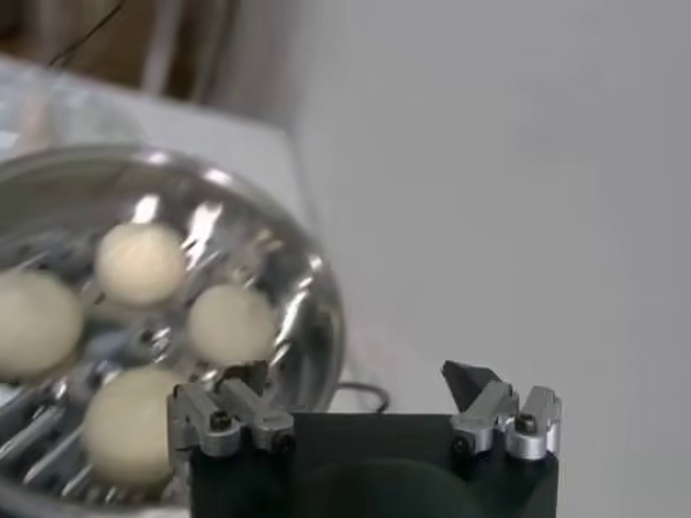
- 3D dist the spot at (9, 99) to the spot at (396, 197) (millimetres): 533
- the spot at (9, 99) depth (millimetres): 599
- sensor-to-spot at (225, 137) distance (millimetres): 749
- the spot at (396, 197) distance from lens (millimetres): 626
- the spot at (601, 387) camera distance (millimetres): 351
- distance camera to the spot at (366, 133) (millimetres): 697
- depth order the spot at (387, 273) vs the spot at (565, 171) - farther: spot at (387, 273)
